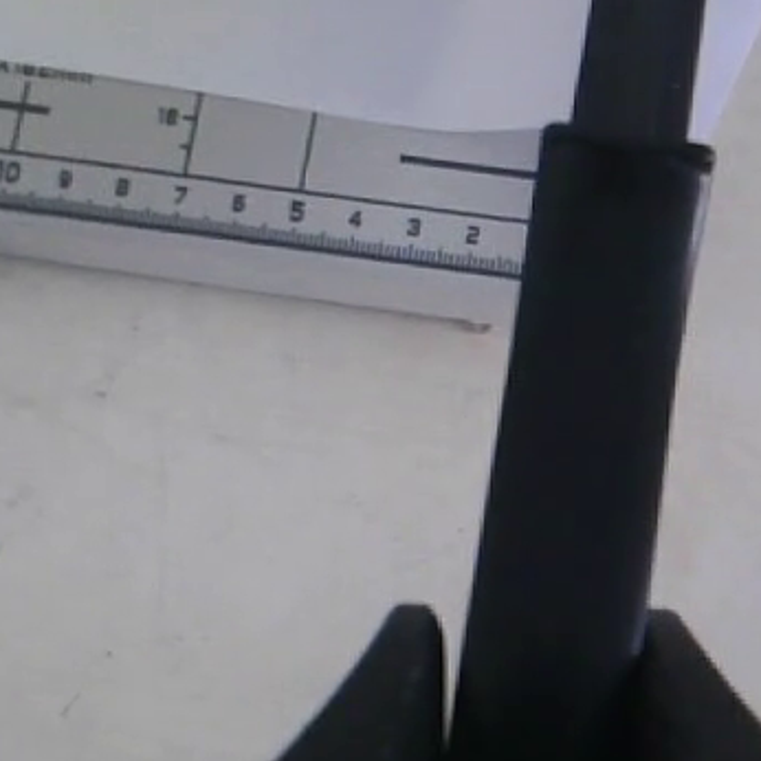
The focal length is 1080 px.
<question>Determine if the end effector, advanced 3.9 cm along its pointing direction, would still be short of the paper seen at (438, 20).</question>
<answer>Yep.</answer>
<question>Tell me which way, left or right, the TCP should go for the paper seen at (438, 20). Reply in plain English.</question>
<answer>To reach the paper seen at (438, 20), the hand has to go left.</answer>
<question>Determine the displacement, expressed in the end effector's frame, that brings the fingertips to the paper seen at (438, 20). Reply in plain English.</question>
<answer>Measured from the fingertips in the tool frame, the paper seen at (438, 20) lies 1.4 cm to the left, 6.9 cm up and 9.2 cm forward.</answer>
